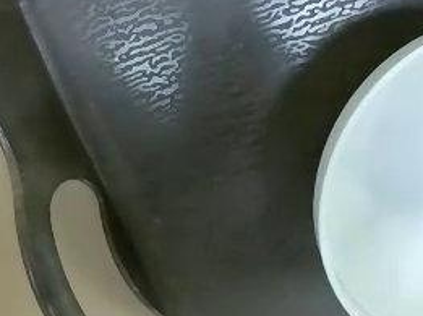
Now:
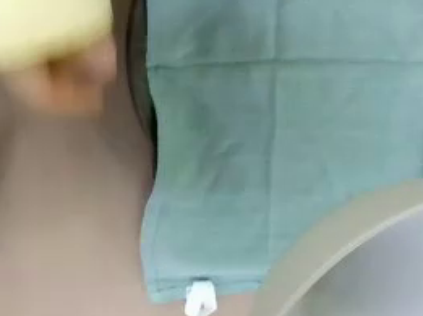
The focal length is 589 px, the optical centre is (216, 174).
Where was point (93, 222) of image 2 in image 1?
out of view
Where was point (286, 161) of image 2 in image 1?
out of view
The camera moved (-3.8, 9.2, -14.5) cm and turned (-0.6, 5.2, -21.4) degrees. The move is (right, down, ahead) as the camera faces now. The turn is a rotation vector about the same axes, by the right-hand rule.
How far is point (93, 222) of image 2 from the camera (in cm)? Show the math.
Same point in image 1: out of view, so can't triangulate
Depth ≈ 41.6 cm
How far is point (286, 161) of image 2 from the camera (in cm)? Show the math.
Same point in image 1: out of view, so can't triangulate
Depth ≈ 39.0 cm
